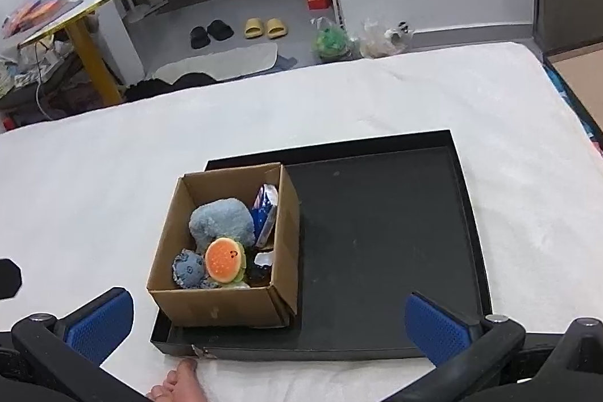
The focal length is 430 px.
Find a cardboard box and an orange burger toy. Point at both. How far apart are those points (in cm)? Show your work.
Cardboard box: pixel (223, 304), depth ≈ 46.0 cm
Orange burger toy: pixel (225, 260), depth ≈ 50.4 cm
Offset in the image plane ≈ 4.3 cm
Depth offset = 50.4 - 46.0 = 4.4 cm
Distance = √(offset in the image plane² + depth offset²) = √(4.3² + 4.4²) = 6.2 cm
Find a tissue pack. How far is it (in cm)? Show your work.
Pixel: (265, 207)
Edge pixels: (261, 247), (265, 183)
Apparent size = √((265 - 261)² + (247 - 183)²) = 64 px
Physical size ≈ 8.5 cm
Depth = focal length · physical size / apparent size = 430 · 8.5 / 64 = 57.1 cm
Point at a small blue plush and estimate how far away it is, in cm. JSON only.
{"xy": [188, 268], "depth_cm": 53.8}
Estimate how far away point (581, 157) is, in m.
0.528
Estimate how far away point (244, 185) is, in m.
0.590
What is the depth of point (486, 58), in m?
0.781
